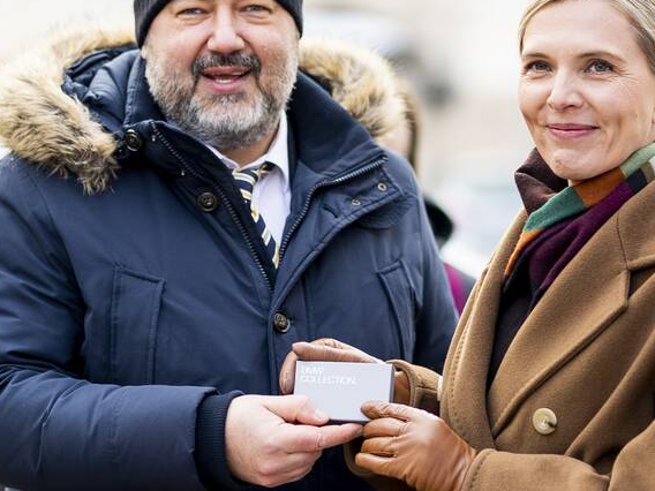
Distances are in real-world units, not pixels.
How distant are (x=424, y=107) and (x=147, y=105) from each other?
3733 centimetres

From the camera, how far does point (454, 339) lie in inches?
226

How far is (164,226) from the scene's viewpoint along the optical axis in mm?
5966

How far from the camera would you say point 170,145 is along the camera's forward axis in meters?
5.98

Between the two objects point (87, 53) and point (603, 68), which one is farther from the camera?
point (87, 53)

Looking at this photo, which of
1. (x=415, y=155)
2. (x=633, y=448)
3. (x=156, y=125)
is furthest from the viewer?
(x=415, y=155)

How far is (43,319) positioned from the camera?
5814 mm

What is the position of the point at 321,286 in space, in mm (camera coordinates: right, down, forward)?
(-12, 77, 6120)

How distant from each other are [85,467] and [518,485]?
0.83 m

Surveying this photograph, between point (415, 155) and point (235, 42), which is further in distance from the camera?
point (415, 155)

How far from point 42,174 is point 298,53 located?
89cm

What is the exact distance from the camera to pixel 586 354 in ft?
16.9

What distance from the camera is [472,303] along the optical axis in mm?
5669

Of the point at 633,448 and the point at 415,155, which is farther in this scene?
the point at 415,155

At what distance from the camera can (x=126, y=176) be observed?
19.8 ft

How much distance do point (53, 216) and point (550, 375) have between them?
3.66 ft

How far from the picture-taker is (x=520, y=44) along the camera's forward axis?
5497 millimetres

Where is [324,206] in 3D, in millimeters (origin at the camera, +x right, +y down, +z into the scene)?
(-6, -74, 6234)

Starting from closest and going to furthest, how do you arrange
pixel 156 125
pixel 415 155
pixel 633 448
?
pixel 633 448 < pixel 156 125 < pixel 415 155

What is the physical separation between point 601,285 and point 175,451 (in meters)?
0.79

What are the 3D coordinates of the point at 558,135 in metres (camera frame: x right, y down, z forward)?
(0.38, -0.18, 5.35)

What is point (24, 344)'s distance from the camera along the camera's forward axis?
576 centimetres

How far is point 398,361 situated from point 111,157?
2.13ft
